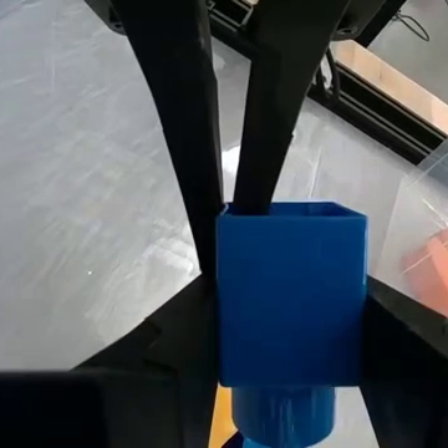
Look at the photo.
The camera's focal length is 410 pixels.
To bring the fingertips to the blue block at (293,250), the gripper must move 0.0 in right, 0.8 in up and 0.7 in back.
